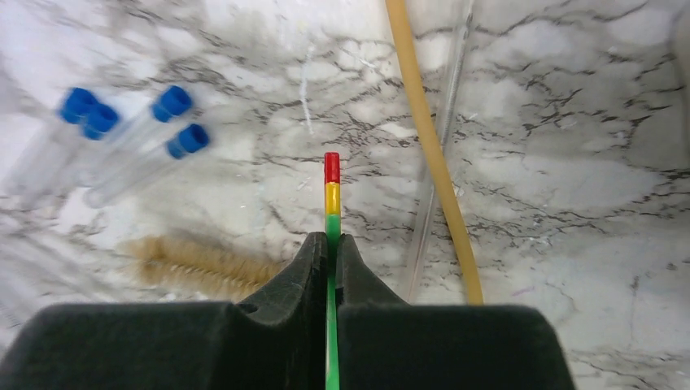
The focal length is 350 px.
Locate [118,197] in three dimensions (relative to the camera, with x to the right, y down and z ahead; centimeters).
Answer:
(-13.1, 0.0, 20.1)

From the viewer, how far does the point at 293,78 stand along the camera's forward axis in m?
0.163

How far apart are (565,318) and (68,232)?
0.950ft

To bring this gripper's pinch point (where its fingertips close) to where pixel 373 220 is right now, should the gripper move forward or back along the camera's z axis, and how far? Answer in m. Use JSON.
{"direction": "forward", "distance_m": 0.030}

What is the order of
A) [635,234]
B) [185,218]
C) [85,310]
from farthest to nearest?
[185,218]
[635,234]
[85,310]

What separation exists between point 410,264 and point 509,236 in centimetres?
5.0

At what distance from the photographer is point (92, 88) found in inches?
7.18

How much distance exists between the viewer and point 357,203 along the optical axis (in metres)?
0.178

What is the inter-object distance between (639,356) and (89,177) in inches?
12.28

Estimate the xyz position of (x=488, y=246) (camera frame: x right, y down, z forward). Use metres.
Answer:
(0.070, 0.024, 0.173)

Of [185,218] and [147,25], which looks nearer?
[147,25]

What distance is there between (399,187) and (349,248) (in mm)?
59

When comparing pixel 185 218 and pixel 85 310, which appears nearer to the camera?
pixel 85 310

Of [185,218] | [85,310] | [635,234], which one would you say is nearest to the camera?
[85,310]

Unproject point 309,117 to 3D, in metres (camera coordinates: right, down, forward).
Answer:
(-0.018, -0.038, 0.168)

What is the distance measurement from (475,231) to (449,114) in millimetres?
58

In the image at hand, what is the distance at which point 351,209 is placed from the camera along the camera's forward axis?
179 mm

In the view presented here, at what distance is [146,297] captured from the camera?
0.732 feet

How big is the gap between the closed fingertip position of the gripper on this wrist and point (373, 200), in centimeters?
3.7

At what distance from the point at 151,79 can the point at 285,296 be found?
15.0 cm

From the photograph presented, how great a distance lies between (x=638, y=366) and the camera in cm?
18.1

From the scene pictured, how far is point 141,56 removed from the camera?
6.78 inches

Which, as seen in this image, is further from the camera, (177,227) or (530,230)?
(177,227)

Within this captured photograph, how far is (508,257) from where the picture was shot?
17.4 centimetres

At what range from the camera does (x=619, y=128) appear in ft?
0.482

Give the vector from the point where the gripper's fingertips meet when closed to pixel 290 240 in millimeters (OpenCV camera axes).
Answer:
(-26, 4, 42)

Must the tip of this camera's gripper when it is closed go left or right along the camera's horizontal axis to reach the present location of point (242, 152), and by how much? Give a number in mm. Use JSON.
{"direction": "left", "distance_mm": 48}
